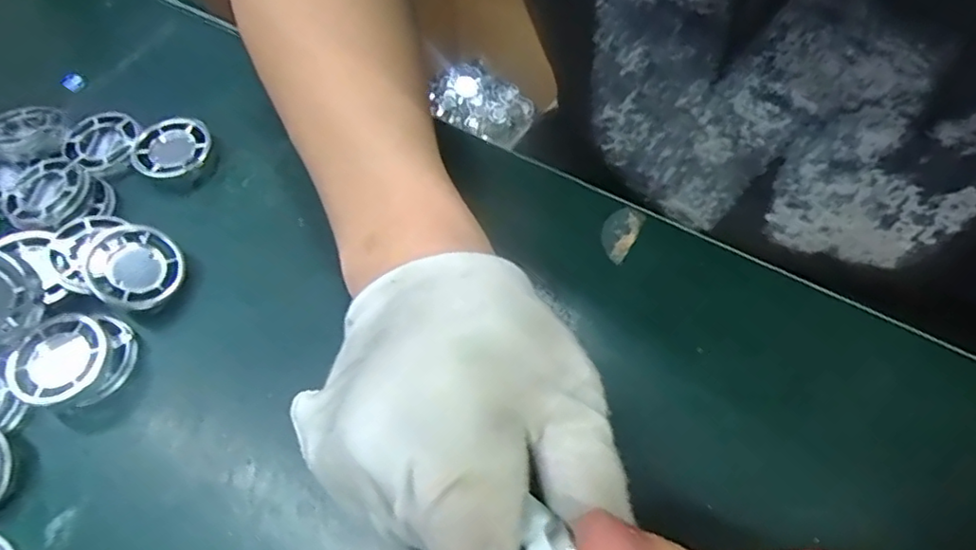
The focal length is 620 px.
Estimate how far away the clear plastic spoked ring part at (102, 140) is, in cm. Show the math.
Opposite edges: (66, 135), (139, 135)
Physical span: about 3.8 cm
Apparent span = 139 - 66 = 73 px
Distance = focal length * physical span / apparent span = 620 * 3.8 / 73 = 32.3 cm
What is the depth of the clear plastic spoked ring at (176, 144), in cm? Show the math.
Opposite edges: (131, 147), (212, 147)
Physical span: about 4.2 cm
Apparent span = 212 - 131 = 81 px
Distance = focal length * physical span / apparent span = 620 * 4.2 / 81 = 32.1 cm
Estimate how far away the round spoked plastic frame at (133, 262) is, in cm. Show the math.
Opposite edges: (81, 267), (186, 267)
Physical span: about 4.7 cm
Apparent span = 186 - 81 = 105 px
Distance = focal length * physical span / apparent span = 620 * 4.7 / 105 = 27.8 cm
